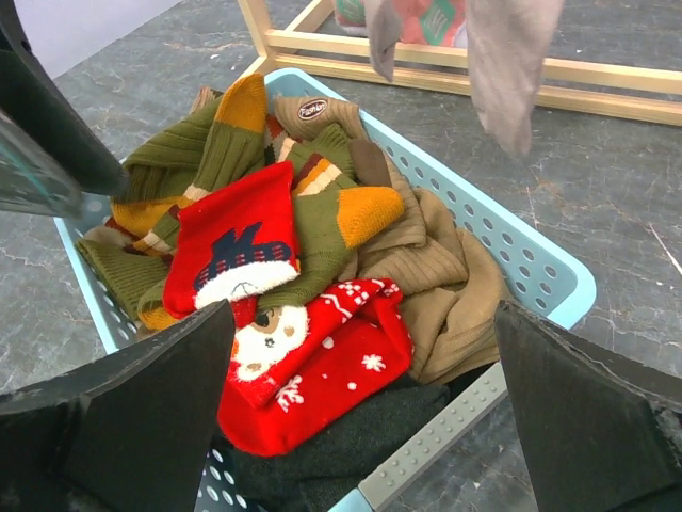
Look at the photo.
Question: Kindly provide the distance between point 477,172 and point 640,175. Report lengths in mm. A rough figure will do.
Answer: 122

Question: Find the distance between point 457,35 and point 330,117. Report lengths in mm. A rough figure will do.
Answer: 187

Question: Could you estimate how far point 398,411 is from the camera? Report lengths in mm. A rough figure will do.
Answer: 231

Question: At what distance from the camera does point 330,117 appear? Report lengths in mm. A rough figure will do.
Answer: 325

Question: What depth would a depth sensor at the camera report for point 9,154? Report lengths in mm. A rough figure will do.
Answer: 189

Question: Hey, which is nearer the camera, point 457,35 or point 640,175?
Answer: point 640,175

